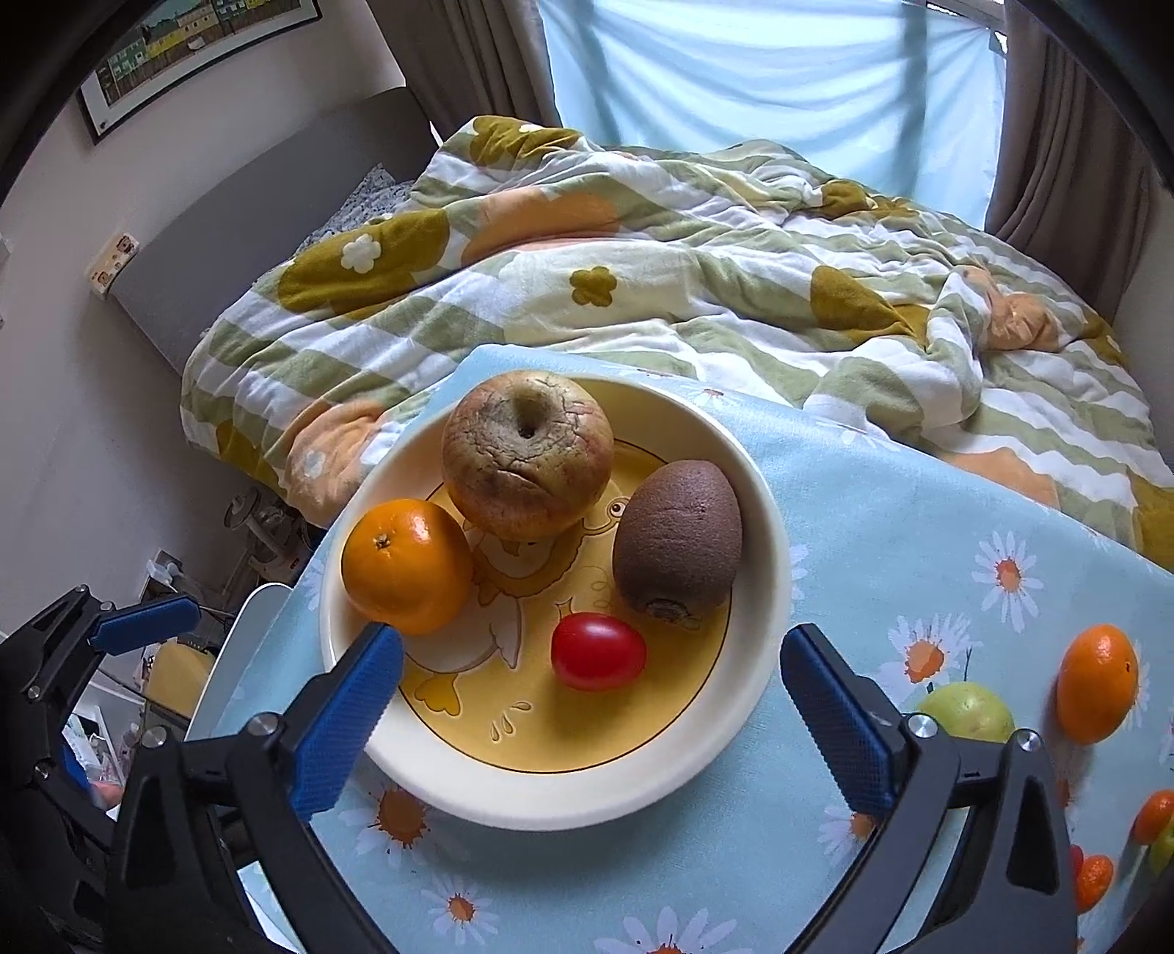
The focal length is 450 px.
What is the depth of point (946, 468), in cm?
19.2
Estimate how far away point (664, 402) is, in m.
0.198
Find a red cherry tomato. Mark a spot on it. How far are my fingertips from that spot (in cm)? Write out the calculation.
Where the fingertips would meet: pixel (591, 626), depth ≈ 12.9 cm
Red cherry tomato: pixel (599, 652), depth ≈ 15.2 cm
Ahead = object depth - fingertip depth = 15.2 - 12.9 = 2.3 cm
Right of the fingertips ≈ 0.3 cm
Down from the fingertips ≈ 1.6 cm
Total distance = sqrt(ahead^2 + right^2 + down^2) = sqrt(2.3^2 + 0.3^2 + 1.6^2) = 2.8 cm
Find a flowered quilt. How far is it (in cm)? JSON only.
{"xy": [661, 279], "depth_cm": 54.6}
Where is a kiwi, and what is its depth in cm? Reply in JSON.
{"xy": [679, 547], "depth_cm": 15.4}
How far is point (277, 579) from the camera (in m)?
0.974
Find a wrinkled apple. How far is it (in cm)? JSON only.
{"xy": [527, 463], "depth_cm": 15.9}
